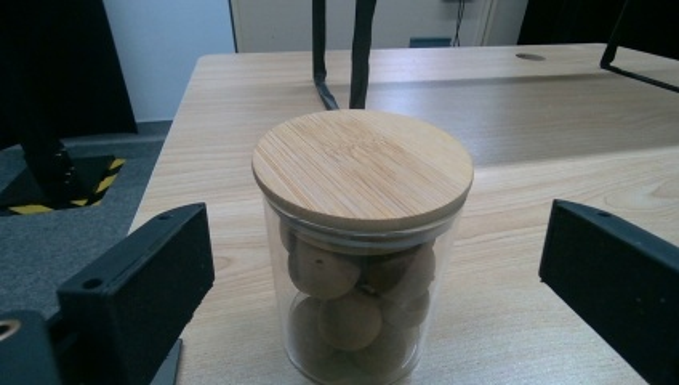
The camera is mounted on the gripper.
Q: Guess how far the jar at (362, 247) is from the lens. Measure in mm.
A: That's 90mm.
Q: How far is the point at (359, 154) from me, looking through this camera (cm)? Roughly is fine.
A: 11cm, roughly.
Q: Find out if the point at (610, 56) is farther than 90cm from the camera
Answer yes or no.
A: no
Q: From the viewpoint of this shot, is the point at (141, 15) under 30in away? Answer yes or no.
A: no
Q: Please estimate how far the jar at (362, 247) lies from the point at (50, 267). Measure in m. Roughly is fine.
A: Looks like 1.23m.
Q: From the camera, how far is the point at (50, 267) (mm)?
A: Roughly 977mm from the viewpoint.
